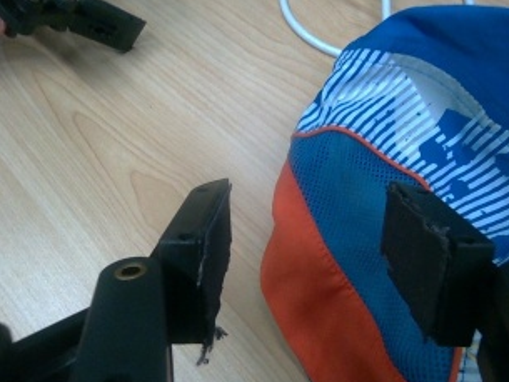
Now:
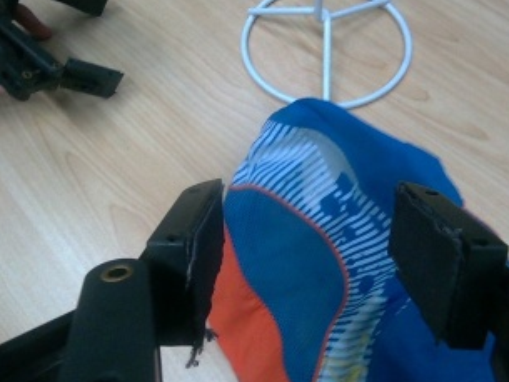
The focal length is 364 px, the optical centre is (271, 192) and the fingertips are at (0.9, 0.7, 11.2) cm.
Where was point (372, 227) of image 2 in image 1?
[497, 175]
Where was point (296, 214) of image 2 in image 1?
[389, 162]
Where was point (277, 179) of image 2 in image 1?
[364, 119]
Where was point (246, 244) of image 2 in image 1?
[324, 201]
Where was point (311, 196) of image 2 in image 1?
[406, 141]
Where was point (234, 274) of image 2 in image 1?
[311, 240]
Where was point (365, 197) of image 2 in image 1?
[494, 130]
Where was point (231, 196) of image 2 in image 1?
[298, 144]
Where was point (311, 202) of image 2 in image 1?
[406, 149]
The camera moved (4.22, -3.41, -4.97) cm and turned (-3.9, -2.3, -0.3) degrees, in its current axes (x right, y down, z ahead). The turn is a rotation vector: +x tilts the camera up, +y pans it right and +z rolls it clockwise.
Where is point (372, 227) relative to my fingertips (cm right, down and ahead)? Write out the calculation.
In image 1: (497, 175)
Lens distortion: small
Corrected for the turn = (497, 175) rotated by (3.9, 2.3, 0.3) degrees = (519, 151)
Shift in x = 519 - 372 = 147 px
Pixels from centre = 519 - 271 = 248 px
Depth = (focal length * move right - pixels from centre * move ahead) / shift = (364 * 4.22 - 248 * (-4.97)) / 147 = (1536.08 - (-1232.56)) / 147 = 2768.64 / 147 = 18.8 cm
Right of the camera = (x - centre x) * depth / focal length = (372 - 271) * 18.8 / 364 = 5.2 cm
Down from the camera = (y - centre y) * depth / focal length = (227 - 192) * 18.8 / 364 = 1.8 cm
Offset = (right, down, depth) - fingertips = (5.2, 1.8, 18.8) - (0.9, 0.7, 11.2) = (4.3, 1.1, 7.6) cm
If I closed now, would that point be between the fingertips? no
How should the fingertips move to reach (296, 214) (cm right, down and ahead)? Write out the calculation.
In image 1: (389, 162)
Lens distortion: small
Corrected for the turn = (389, 162) rotated by (3.9, 2.3, 0.3) degrees = (407, 137)
Shift in x = 407 - 296 = 111 px
Pixels from centre = 407 - 271 = 136 px
Depth = (focal length * move right - pixels from centre * move ahead) / shift = (364 * 4.22 - 136 * (-4.97)) / 111 = (1536.08 - (-675.92)) / 111 = 2212 / 111 = 19.9 cm
Right of the camera = (x - centre x) * depth / focal length = (296 - 271) * 19.9 / 364 = 1.4 cm
Down from the camera = (y - centre y) * depth / focal length = (214 - 192) * 19.9 / 364 = 1.2 cm
Offset = (right, down, depth) - fingertips = (1.4, 1.2, 19.9) - (0.9, 0.7, 11.2) = (0.5, 0.5, 8.7) cm
If I closed now, would that point be between the fingertips? no
